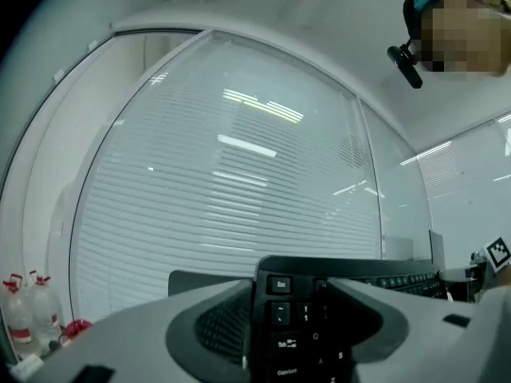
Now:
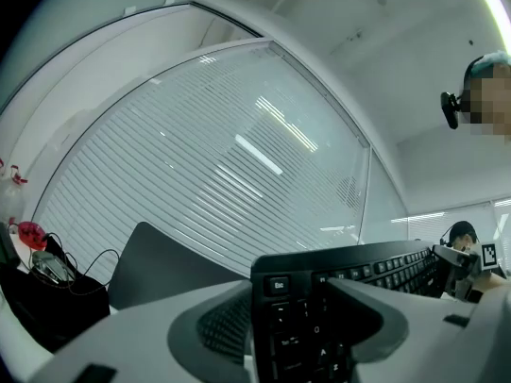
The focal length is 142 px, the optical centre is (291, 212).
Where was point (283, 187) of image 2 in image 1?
[284, 168]
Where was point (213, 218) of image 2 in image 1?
[232, 226]
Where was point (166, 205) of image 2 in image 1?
[184, 233]
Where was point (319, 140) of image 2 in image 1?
[302, 108]
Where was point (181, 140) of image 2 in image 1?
[169, 165]
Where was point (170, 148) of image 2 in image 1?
[162, 178]
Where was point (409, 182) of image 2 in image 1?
[406, 120]
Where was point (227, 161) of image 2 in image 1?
[221, 166]
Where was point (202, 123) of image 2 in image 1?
[181, 140]
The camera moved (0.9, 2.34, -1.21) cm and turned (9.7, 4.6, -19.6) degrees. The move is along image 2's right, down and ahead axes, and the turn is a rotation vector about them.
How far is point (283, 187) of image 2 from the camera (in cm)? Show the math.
Match in image 1: (284, 168)
Lens distortion: small
Without the rotation = (284, 168) rotated by (-9.7, -4.6, 19.6) degrees = (284, 191)
Shift in y = 191 - 187 = 4 px, too small to triangulate
Depth ~ 56.6 cm
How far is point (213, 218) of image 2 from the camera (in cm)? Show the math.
Match in image 1: (232, 226)
Lens distortion: too large to triangulate
Depth ~ 39.0 cm
